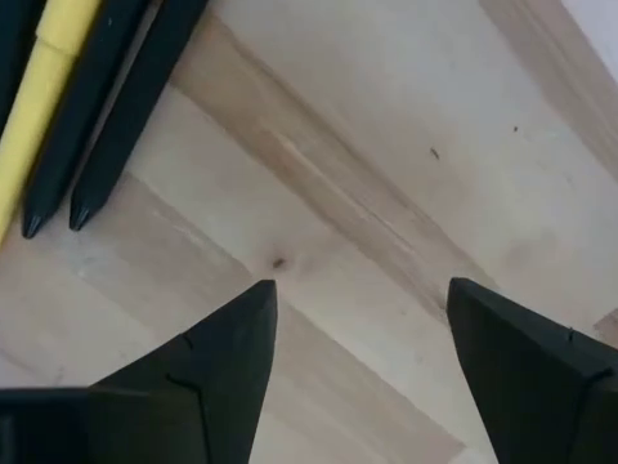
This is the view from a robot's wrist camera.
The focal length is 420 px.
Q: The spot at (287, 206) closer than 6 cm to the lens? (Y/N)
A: N
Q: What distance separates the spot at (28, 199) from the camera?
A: I'd say 13.6 cm.
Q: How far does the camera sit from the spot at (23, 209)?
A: Somewhere near 13.9 cm.
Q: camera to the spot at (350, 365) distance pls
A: Close to 16.7 cm.
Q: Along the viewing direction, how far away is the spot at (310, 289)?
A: Roughly 15.5 cm.
